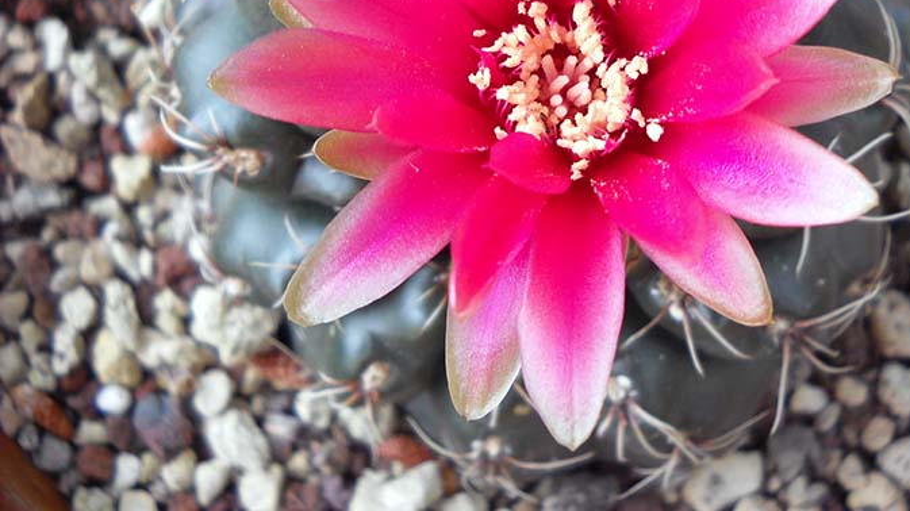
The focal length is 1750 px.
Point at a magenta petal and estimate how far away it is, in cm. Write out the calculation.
Position in the image: (572, 315)
Opposite edges: (564, 445), (578, 188)
Apparent size = sqrt((578 - 564)^2 + (445 - 188)^2) = 257 px
Real size ≈ 1.7 cm
Depth = focal length * real size / apparent size = 1750 * 1.7 / 257 = 11.6 cm
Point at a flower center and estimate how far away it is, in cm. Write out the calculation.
Position in the image: (563, 81)
Opposite edges: (479, 31), (656, 138)
Apparent size = sqrt((656 - 479)^2 + (138 - 31)^2) = 207 px
Real size ≈ 1.5 cm
Depth = focal length * real size / apparent size = 1750 * 1.5 / 207 = 12.7 cm
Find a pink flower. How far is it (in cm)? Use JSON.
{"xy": [552, 81], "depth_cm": 12.9}
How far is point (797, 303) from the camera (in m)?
0.151
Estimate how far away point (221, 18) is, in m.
0.156
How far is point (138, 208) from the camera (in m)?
0.187
